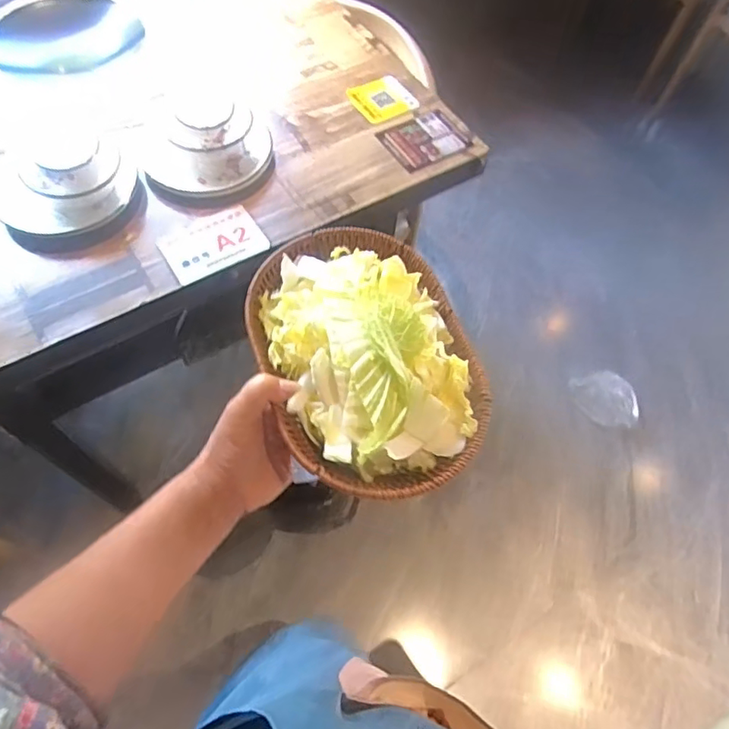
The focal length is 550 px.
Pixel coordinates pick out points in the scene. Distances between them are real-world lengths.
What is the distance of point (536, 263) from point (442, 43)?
1007mm

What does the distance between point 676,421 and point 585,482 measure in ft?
1.11

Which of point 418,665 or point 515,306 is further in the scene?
point 515,306

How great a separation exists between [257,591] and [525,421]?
747mm

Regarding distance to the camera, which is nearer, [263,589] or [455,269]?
[263,589]

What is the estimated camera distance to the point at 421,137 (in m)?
0.80

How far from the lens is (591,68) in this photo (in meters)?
2.05

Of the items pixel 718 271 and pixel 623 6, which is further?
pixel 623 6

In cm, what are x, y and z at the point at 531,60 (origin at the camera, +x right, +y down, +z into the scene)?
(63.7, -115.6, 209.2)

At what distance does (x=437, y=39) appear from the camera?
82.02 inches

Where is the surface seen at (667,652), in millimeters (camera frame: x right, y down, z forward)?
(652, 621, 1185)

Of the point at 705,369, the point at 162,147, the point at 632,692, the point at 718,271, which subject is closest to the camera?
the point at 162,147

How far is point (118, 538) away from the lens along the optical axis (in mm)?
363

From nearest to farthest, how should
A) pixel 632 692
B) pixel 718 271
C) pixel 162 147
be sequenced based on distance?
pixel 162 147 → pixel 632 692 → pixel 718 271

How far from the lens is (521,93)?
2152mm

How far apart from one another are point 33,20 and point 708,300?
67.49 inches

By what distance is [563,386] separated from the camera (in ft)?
4.98

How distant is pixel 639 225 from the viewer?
1.79 meters

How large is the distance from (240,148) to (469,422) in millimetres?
497

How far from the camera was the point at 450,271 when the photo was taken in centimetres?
167.9

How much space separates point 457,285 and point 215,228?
1.06 meters

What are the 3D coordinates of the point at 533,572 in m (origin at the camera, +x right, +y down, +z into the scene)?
(0.387, 0.476, 1.260)

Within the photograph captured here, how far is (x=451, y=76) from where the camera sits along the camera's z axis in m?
2.15
